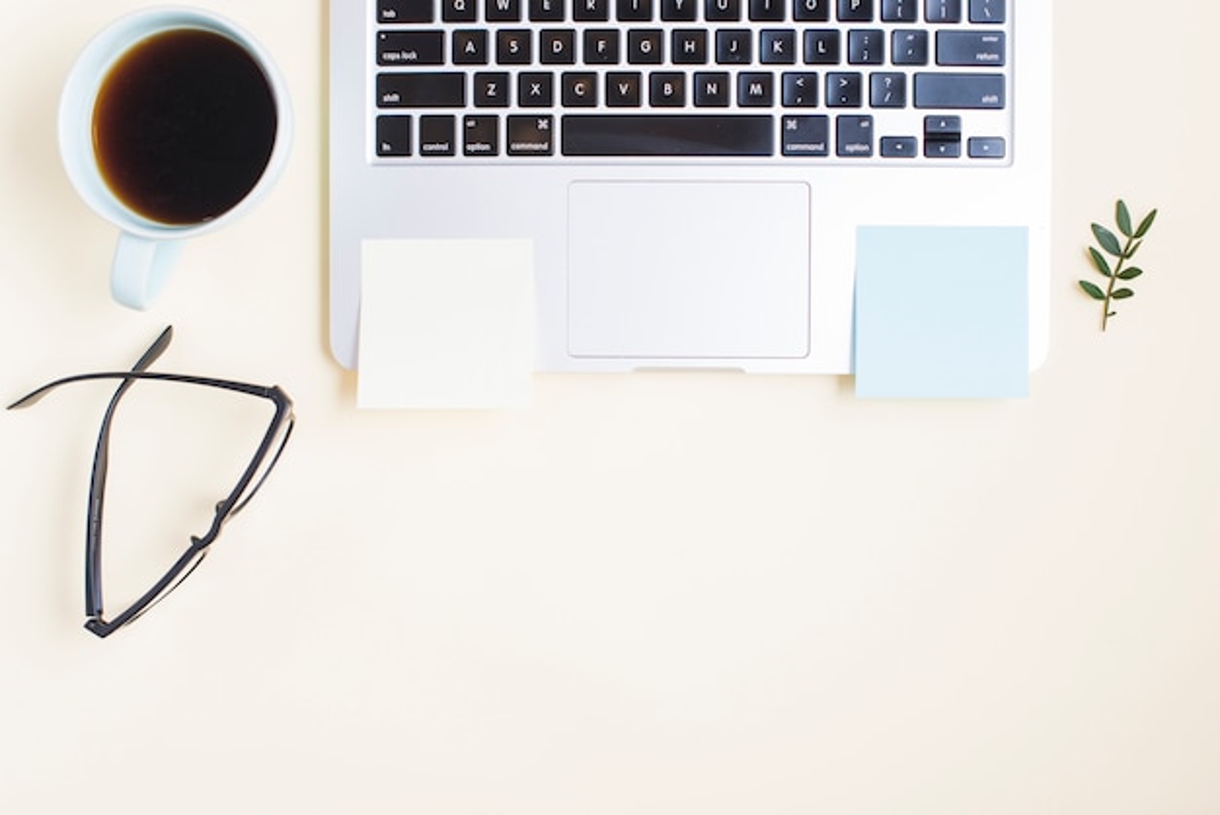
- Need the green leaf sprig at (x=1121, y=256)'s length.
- 5.5 centimetres
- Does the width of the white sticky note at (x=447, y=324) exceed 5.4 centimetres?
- yes
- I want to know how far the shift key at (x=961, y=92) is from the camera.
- 48.1 centimetres
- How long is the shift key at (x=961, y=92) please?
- 3.9 centimetres
